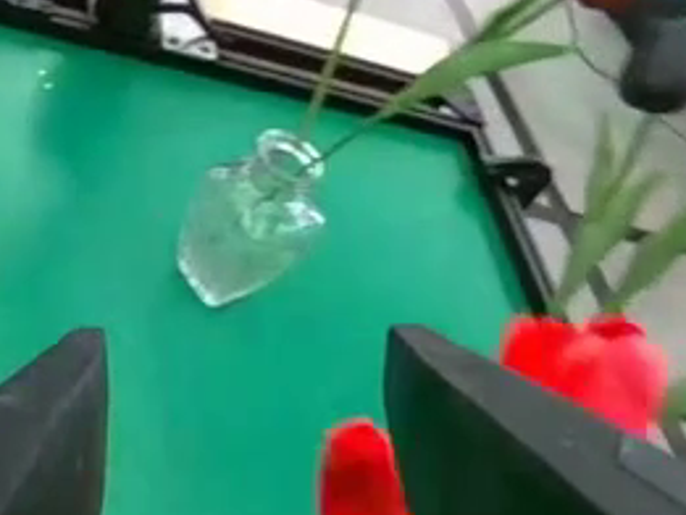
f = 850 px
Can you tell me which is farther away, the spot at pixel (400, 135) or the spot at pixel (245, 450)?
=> spot at pixel (400, 135)
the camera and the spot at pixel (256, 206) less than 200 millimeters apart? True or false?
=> False.
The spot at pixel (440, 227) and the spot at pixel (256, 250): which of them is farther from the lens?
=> spot at pixel (440, 227)
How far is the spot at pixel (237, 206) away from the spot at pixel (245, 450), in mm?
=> 152
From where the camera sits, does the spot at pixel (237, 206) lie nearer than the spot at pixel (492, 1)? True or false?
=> True.
